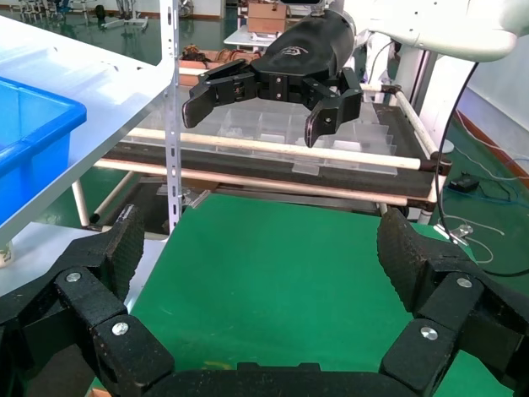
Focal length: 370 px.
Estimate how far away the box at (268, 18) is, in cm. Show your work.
Real span ≈ 27.2 cm
Opposite edges: (248, 17), (285, 19)
Span in the image = √((285 − 248)² + (19 − 17)²) = 37 px
Distance = focal length × real span ÷ span in the image = 370 × 27.2 ÷ 37 = 272.0 cm
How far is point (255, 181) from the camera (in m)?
0.87
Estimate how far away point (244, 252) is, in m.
0.64
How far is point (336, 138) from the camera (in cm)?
96.3
